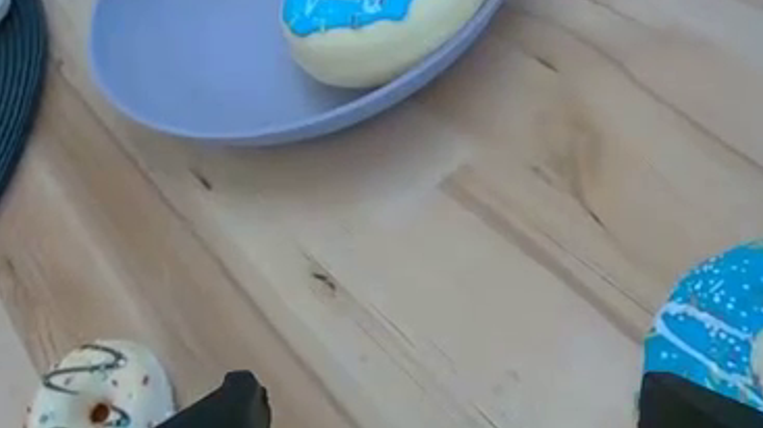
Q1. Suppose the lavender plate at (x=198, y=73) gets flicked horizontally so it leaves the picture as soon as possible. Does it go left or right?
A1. left

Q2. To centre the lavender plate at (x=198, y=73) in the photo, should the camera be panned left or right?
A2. left

